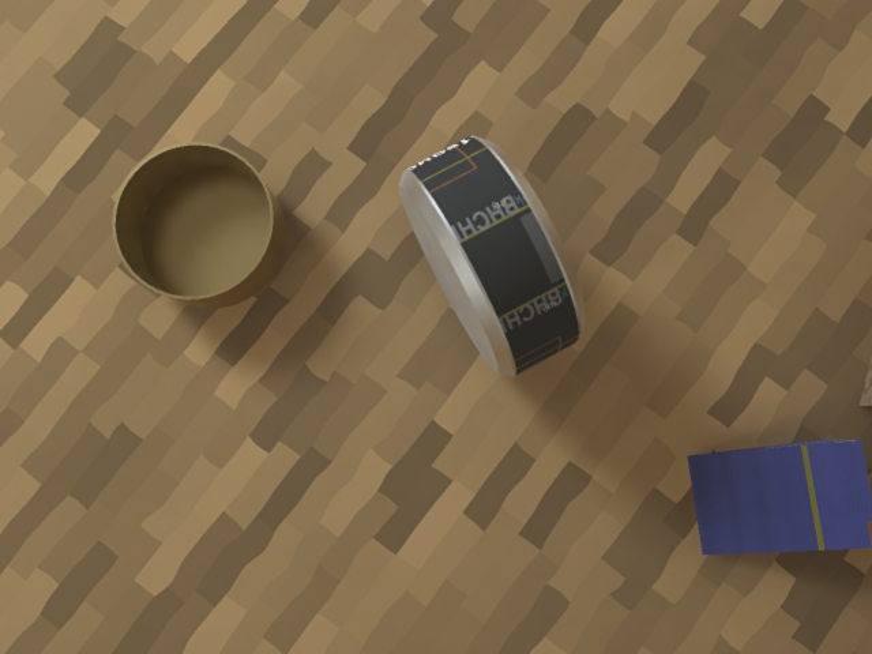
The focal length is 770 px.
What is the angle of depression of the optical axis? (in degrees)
83°
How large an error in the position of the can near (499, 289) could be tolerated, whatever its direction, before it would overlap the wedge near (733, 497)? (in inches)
3.0 inches
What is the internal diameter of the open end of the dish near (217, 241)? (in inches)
2.4 inches
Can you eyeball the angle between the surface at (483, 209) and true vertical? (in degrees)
77°
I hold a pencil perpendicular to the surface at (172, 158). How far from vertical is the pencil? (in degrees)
89°
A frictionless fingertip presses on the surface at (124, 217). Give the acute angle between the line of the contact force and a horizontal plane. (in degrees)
1°
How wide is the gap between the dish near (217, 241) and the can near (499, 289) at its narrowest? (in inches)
2.0 inches
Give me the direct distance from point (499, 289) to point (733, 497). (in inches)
5.7 inches
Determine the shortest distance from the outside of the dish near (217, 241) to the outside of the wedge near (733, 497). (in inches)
7.4 inches
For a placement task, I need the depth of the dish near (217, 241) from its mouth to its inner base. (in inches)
1.0 inches
